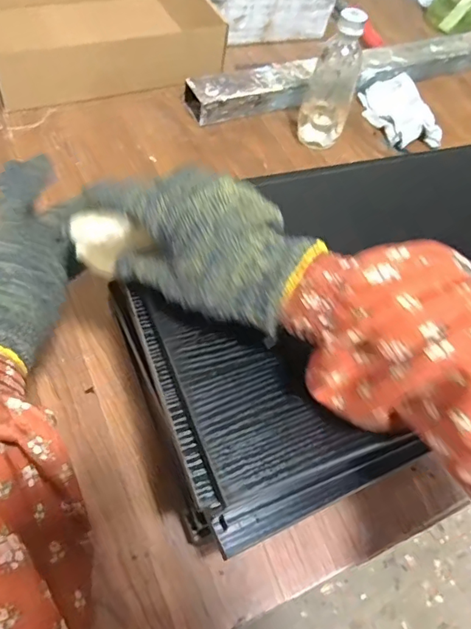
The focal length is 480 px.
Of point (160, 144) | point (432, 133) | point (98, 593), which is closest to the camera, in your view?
point (98, 593)

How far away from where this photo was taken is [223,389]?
0.306m

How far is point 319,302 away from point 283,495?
0.141 meters

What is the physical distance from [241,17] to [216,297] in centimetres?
67.7

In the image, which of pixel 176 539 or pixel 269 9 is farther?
pixel 269 9

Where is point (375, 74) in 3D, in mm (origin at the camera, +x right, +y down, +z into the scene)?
(219, -375, 765)

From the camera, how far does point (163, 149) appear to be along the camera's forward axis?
25.06 inches

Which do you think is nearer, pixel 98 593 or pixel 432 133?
pixel 98 593

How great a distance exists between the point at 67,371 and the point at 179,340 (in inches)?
6.68

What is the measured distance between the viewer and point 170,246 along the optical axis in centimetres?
28.4

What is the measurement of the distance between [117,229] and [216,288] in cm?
8.1

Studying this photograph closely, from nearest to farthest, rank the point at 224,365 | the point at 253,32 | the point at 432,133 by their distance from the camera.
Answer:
1. the point at 224,365
2. the point at 432,133
3. the point at 253,32

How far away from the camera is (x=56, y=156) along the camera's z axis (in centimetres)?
60.0

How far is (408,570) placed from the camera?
1217 millimetres

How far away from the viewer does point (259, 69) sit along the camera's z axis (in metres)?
0.705

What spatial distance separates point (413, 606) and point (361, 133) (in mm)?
1102

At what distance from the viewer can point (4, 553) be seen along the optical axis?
19.9cm

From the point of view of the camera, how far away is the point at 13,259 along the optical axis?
0.938ft

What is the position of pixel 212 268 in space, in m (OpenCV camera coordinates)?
(-0.014, -0.026, 0.275)

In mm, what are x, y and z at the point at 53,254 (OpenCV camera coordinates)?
(-133, -44, 349)

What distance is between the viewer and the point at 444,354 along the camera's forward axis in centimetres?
23.4

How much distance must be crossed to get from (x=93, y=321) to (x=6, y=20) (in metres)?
0.658
